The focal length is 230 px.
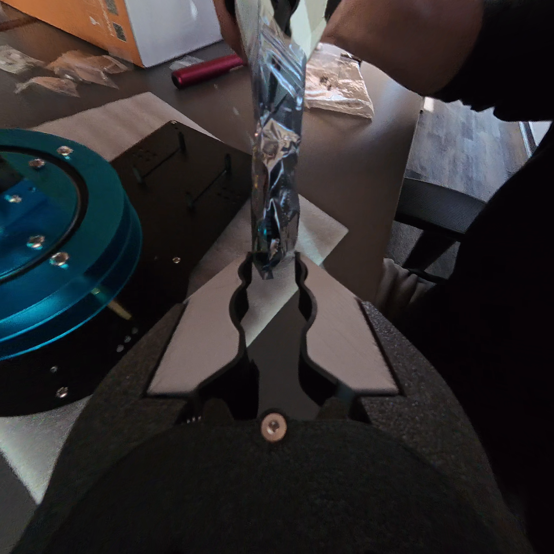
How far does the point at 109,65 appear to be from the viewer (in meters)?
0.314

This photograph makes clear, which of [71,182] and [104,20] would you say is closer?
[71,182]

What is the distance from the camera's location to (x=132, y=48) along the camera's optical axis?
1.008 ft

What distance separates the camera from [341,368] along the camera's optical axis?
69mm

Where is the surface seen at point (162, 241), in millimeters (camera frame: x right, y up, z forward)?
(-94, 29, 190)

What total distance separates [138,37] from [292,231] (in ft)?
1.212

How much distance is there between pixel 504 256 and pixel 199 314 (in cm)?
28.9

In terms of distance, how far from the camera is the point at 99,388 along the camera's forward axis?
0.063 m

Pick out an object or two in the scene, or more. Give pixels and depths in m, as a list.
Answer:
- red cylinder (207, 70): 0.330 m
- brown table (344, 179): 0.285 m
- bare forearm (389, 45): 0.279 m

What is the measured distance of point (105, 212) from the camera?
0.113m

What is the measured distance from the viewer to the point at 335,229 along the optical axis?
23.9 centimetres

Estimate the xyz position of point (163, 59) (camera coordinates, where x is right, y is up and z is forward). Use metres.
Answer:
(-0.167, 0.319, 0.342)

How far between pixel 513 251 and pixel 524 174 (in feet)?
0.282

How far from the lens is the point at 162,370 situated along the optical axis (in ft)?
0.222

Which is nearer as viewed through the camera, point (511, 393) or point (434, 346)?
point (511, 393)

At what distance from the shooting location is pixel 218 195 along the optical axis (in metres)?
0.225

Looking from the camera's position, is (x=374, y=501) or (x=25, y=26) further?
(x=25, y=26)

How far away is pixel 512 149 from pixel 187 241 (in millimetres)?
2891
